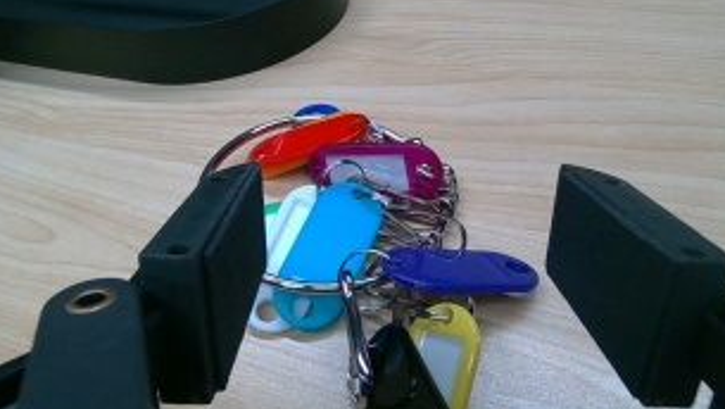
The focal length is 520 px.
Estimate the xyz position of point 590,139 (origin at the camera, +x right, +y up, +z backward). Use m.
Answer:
(0.088, 0.025, -0.197)

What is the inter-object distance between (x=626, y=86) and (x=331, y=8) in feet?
0.481

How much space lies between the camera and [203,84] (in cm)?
24.8

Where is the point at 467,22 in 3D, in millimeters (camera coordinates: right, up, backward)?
(54, 95, -265)

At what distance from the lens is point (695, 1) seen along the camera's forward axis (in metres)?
0.259

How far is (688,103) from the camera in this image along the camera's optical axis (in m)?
0.206

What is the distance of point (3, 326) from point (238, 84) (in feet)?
0.449

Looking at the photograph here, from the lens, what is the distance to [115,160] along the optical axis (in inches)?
8.46

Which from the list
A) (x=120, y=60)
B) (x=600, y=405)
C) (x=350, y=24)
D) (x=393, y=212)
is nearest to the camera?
(x=600, y=405)

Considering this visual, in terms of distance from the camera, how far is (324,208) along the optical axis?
0.160m

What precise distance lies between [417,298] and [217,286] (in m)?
0.078

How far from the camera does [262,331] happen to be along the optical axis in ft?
0.499

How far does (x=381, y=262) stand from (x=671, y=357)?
8.7 cm

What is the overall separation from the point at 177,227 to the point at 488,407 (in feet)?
0.310

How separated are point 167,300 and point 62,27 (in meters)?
0.232

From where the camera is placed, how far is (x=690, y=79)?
216 millimetres

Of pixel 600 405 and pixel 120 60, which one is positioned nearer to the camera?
pixel 600 405

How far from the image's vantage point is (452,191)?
17.5cm

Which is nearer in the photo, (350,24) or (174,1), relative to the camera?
(350,24)

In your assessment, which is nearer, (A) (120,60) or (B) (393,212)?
(B) (393,212)

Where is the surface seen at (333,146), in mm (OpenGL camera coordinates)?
(-10, 20, -176)

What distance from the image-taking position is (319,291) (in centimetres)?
14.8

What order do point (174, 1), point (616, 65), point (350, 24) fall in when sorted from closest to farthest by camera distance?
point (616, 65)
point (350, 24)
point (174, 1)
